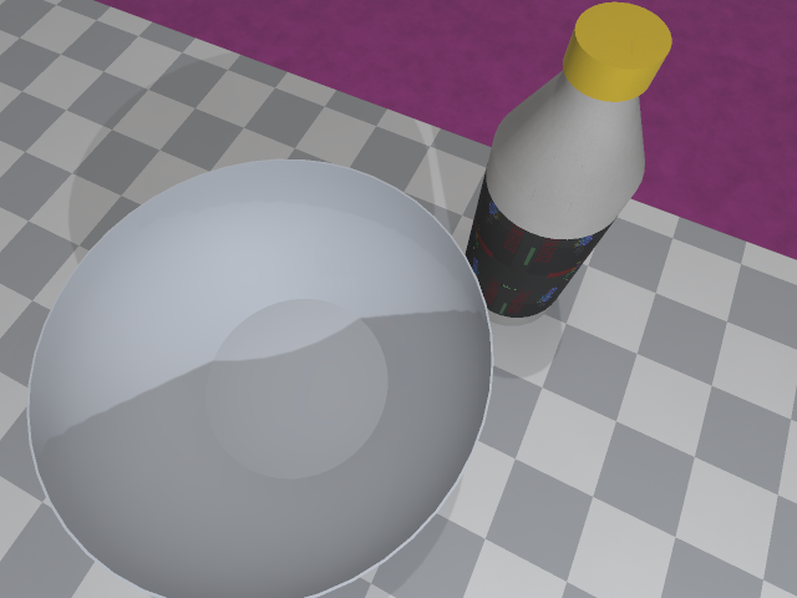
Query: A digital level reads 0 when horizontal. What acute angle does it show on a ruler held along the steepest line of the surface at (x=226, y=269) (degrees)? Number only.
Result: 46
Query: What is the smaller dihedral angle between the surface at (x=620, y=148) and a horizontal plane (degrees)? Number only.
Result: 63
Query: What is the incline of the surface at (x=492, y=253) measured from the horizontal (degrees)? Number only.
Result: 90
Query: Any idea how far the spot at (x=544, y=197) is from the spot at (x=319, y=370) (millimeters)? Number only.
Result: 167
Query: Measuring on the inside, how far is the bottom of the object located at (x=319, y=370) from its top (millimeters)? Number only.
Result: 75
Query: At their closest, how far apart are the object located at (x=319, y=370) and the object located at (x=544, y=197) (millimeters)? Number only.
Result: 15
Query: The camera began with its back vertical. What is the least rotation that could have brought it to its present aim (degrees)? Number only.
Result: 67
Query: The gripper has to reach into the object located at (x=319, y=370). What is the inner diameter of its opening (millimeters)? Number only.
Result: 204
